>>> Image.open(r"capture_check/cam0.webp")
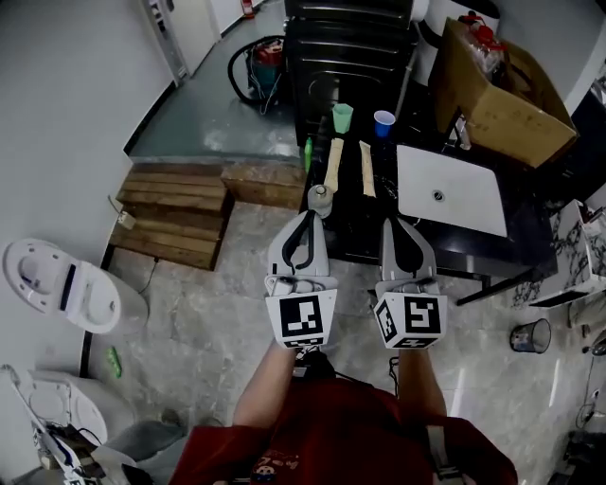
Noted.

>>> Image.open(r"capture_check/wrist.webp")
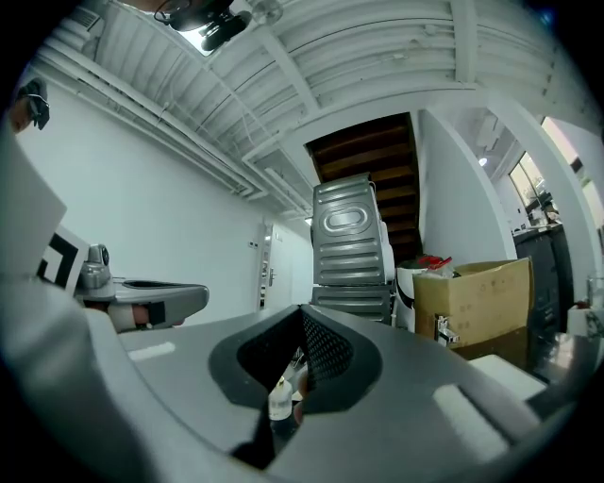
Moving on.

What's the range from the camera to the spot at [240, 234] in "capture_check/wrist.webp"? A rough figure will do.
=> 214 cm
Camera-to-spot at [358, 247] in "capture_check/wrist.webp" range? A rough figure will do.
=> 89 cm
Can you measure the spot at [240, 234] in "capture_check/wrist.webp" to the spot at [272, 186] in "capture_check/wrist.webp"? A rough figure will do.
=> 90 cm
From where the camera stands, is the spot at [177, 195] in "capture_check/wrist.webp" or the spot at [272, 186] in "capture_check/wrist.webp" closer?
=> the spot at [177, 195] in "capture_check/wrist.webp"
